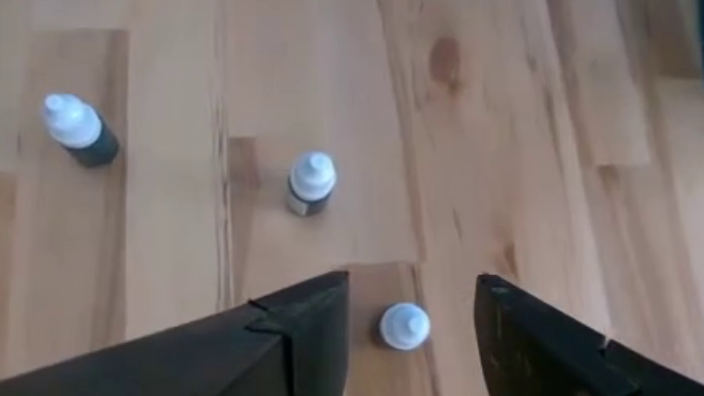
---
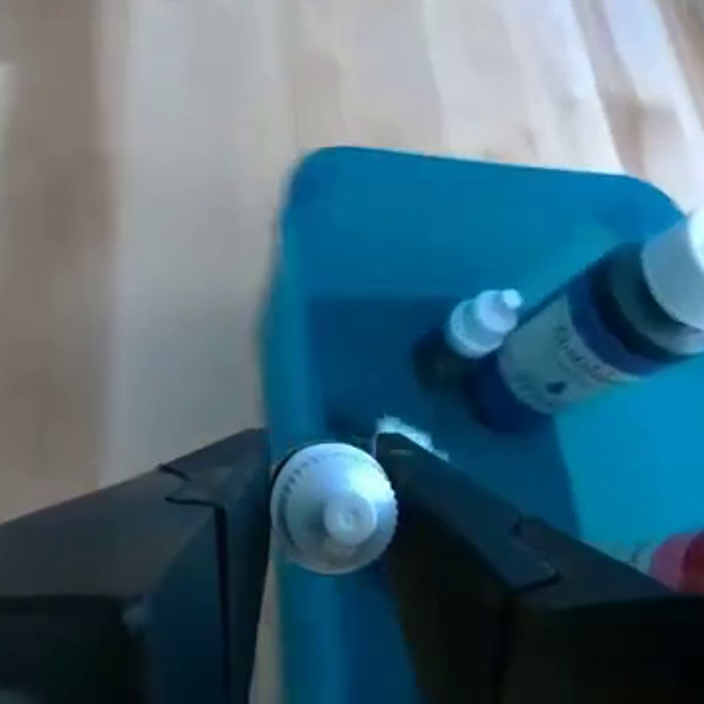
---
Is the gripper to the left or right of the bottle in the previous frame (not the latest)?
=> Right
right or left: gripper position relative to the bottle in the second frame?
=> Left
